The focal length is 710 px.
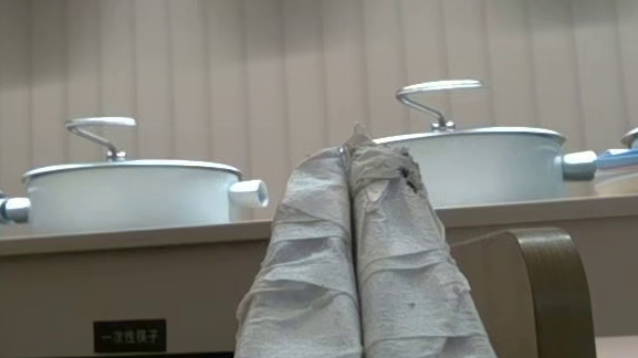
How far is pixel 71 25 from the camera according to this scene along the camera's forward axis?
1410 mm

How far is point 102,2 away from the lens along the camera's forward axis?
1.407 m

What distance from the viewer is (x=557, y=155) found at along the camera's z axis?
3.146 ft

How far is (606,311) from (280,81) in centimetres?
85.7

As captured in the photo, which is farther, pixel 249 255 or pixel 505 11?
pixel 505 11

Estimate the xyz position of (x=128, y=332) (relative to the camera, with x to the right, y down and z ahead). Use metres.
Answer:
(-0.174, 0.140, 0.636)

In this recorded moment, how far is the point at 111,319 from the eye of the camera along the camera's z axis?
64.0 centimetres

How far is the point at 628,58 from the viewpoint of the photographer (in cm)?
125.8

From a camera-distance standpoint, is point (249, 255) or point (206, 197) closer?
point (249, 255)

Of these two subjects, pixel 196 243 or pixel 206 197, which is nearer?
pixel 196 243

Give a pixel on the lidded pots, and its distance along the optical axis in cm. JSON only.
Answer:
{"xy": [131, 192], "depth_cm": 96.3}

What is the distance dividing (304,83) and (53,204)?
0.536 m

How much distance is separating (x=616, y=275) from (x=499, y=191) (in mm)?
287

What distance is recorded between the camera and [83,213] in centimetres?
96.2

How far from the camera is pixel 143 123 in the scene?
136.6 cm

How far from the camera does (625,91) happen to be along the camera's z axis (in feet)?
4.106

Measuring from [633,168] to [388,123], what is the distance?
594 millimetres

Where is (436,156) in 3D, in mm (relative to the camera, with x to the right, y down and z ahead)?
(143, -26, 885)
